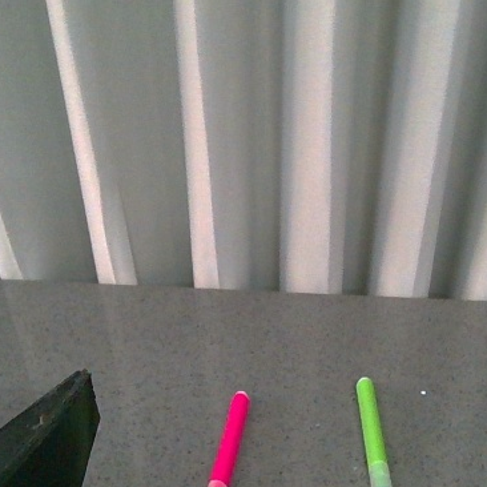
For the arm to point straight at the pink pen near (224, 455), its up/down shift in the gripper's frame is 26 cm down.
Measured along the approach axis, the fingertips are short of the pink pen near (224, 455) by 21 cm.
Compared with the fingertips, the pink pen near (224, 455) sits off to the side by 4 cm to the left.
